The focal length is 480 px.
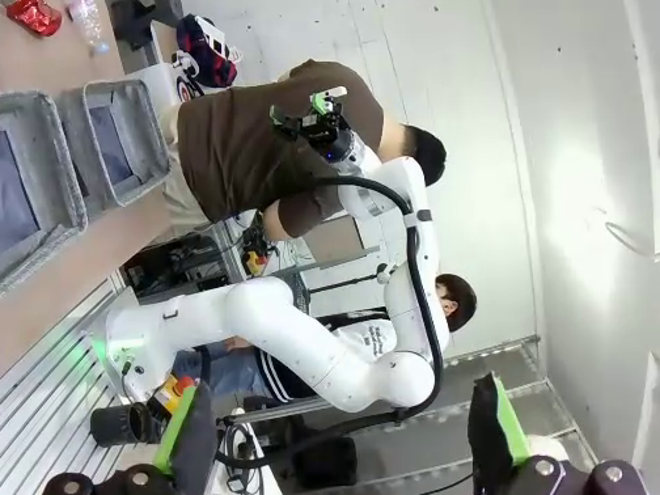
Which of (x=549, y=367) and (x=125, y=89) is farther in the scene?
(x=549, y=367)

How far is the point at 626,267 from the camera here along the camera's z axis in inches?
86.57

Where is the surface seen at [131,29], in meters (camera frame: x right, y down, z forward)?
(-0.773, -0.871, 1.626)

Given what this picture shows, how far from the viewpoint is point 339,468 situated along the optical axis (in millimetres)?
2907

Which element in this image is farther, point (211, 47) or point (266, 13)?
point (266, 13)

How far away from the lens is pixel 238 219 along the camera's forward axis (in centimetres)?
211.4

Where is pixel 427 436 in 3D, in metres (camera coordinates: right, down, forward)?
(0.740, 1.407, 3.306)

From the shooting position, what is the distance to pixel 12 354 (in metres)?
0.492

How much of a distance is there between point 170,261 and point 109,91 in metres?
1.892

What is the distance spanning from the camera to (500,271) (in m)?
3.822

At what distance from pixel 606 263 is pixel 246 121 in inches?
89.01

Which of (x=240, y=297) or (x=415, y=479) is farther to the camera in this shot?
(x=415, y=479)

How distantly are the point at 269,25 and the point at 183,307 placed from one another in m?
2.949

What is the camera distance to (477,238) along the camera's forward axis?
3.739m

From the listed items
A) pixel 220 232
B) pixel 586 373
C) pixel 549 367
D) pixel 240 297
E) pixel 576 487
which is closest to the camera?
pixel 576 487

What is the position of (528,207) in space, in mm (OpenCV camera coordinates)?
(1600, -332, 3598)

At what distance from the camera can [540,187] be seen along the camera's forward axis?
3.300 metres

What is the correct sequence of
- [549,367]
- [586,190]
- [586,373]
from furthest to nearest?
[549,367] > [586,373] > [586,190]

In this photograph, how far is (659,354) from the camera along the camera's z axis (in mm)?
1946

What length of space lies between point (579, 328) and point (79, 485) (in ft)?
11.315

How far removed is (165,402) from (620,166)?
226.0 cm

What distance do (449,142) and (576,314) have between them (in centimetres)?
159.2

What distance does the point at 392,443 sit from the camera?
3332 millimetres
